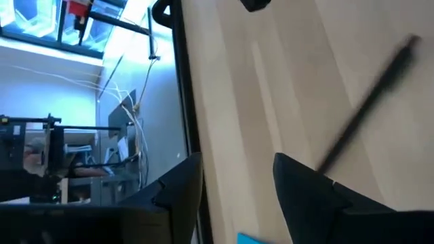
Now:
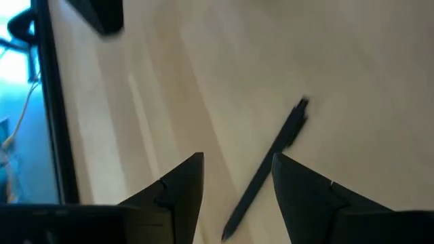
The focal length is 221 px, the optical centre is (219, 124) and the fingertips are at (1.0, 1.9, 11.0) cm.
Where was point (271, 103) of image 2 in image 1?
out of view
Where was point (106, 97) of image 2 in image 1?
[227, 68]
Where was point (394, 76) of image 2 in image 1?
out of view
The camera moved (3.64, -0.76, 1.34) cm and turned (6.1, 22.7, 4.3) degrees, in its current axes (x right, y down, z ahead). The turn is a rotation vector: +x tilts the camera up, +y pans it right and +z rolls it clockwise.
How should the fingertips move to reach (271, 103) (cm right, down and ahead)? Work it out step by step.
Same point in image 1: out of view, so can't triangulate
Depth by eye: about 19.4 cm
Right of the camera = (x - centre x) * depth / focal length = (271 - 219) * 19.4 / 221 = 4.6 cm
Down from the camera = (y - centre y) * depth / focal length = (103 - 124) * 19.4 / 221 = -1.8 cm
From the fingertips = (right, down, depth) - fingertips = (4.6, -1.8, 19.4) - (1.0, 1.9, 11.0) = (3.6, -3.7, 8.4) cm
Between the fingers? no
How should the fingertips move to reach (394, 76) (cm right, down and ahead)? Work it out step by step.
Same point in image 1: out of view, so can't triangulate
Depth by eye: about 15.3 cm
Right of the camera: about 12.3 cm
Down from the camera: about -3.3 cm
From the fingertips = (right, down, depth) - fingertips = (12.3, -3.3, 15.3) - (1.0, 1.9, 11.0) = (11.3, -5.2, 4.3) cm
Between the fingers? no
